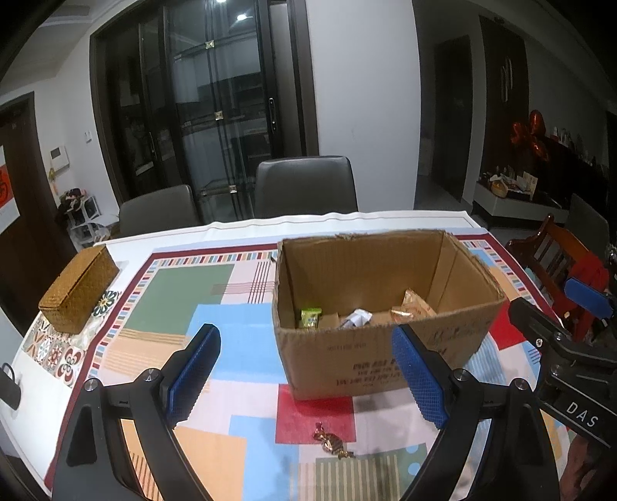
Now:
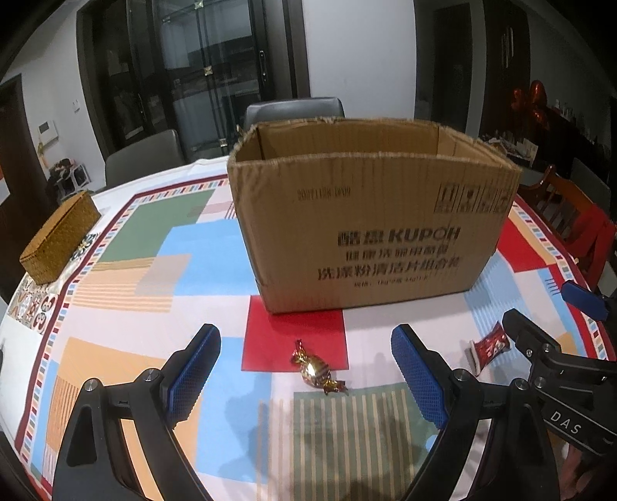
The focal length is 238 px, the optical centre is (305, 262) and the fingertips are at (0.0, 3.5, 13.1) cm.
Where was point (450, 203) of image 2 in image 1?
[440, 338]
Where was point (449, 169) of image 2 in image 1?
[441, 321]
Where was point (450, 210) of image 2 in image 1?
[439, 342]
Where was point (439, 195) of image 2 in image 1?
[431, 336]
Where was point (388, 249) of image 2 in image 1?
[389, 367]
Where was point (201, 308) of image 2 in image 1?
[235, 392]
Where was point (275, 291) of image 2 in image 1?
[302, 390]
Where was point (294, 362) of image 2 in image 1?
[316, 438]
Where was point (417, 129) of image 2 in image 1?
[424, 238]
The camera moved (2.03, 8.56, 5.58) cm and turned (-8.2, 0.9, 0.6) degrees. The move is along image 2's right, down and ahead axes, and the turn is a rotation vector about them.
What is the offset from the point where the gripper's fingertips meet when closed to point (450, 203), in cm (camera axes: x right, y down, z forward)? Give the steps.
Match in image 1: (440, 338)
Lens distortion: too large to triangulate
Estimated depth ~ 14.5 cm
Right of the camera ~ 10.5 cm
Down from the camera ~ -4.3 cm
Offset = (right, down, depth) - fingertips = (10.5, -4.3, 14.5) - (0.0, 3.5, 13.1) = (10.5, -7.8, 1.4) cm
If I closed now, would that point be between the fingertips? no
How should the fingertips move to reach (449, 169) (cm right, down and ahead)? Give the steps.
Match in image 1: (441, 321)
Lens distortion: too large to triangulate
Estimated depth ~ 12.7 cm
Right of the camera ~ 9.4 cm
Down from the camera ~ -6.1 cm
Offset = (right, down, depth) - fingertips = (9.4, -6.1, 12.7) - (0.0, 3.5, 13.1) = (9.4, -9.6, -0.4) cm
If I closed now, would that point be between the fingertips? no
